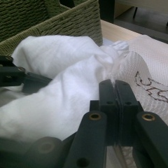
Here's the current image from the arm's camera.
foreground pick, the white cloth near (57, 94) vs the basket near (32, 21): the white cloth
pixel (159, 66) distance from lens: 0.305 m
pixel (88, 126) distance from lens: 0.064 m
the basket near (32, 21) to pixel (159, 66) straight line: 0.417 m
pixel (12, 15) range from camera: 0.465 m
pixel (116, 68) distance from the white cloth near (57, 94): 0.057 m
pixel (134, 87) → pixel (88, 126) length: 0.100 m
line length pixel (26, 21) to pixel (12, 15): 0.041 m
